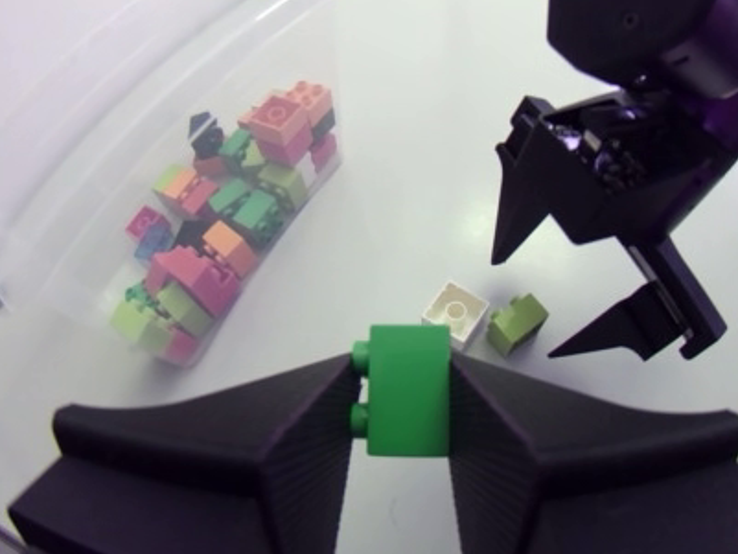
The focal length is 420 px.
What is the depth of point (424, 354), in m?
0.096
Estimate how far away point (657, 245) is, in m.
0.170
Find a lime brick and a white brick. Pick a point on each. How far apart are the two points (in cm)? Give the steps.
Lime brick: pixel (521, 324), depth ≈ 24.0 cm
White brick: pixel (455, 311), depth ≈ 26.0 cm
Difference in the image plane ≈ 3.8 cm
Depth difference = 26.0 - 24.0 = 2.0 cm
Distance = sqrt(difference in the image plane^2 + depth difference^2) = sqrt(3.8^2 + 2.0^2) = 4.3 cm
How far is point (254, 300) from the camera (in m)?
0.296
